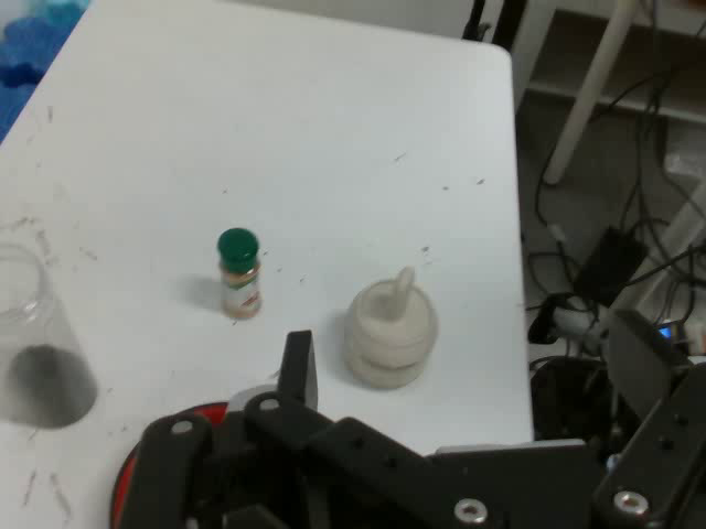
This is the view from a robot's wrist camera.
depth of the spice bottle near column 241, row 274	0.587 metres
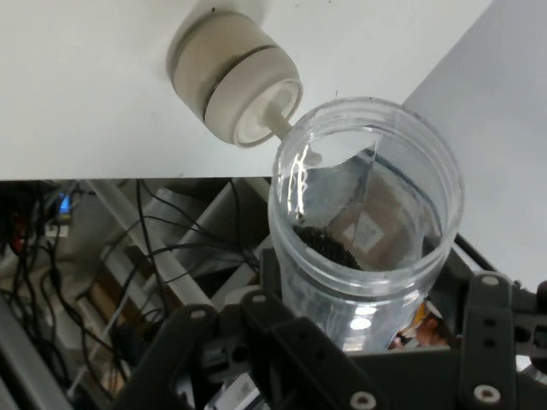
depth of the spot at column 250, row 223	1.595 metres
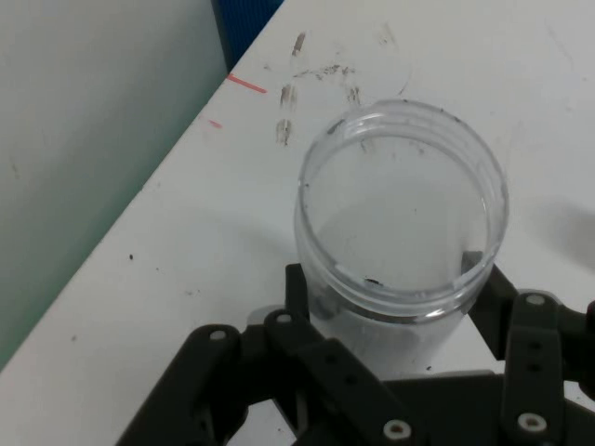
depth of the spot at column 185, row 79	0.606 metres
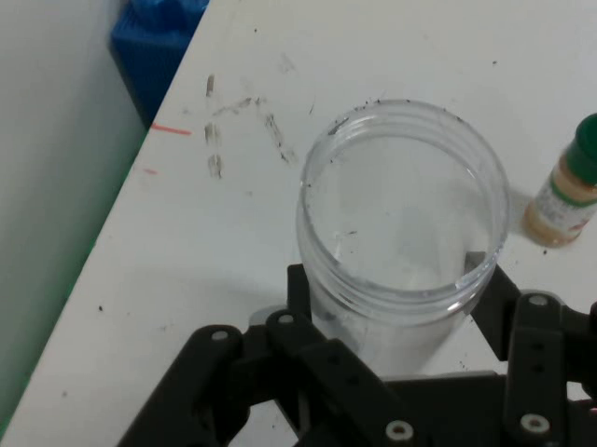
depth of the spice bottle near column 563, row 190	0.335 metres
